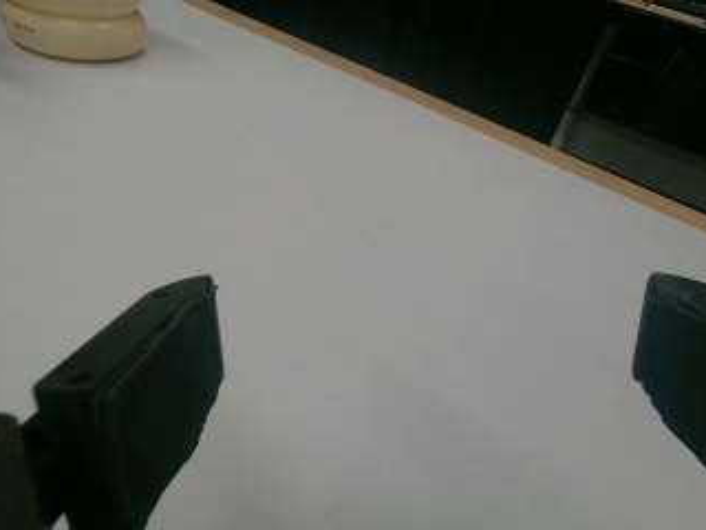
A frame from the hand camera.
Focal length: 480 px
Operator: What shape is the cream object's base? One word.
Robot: Round
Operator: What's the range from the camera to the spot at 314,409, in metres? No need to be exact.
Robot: 0.18 metres, roughly.
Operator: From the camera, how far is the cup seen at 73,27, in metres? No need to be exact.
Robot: Close to 0.38 metres.
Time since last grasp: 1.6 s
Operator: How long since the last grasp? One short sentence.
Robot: The last grasp was 1.6 s ago.
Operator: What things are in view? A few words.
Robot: Cream round object, white tabletop, dark gripper fingers
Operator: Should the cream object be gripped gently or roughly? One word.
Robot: Gently
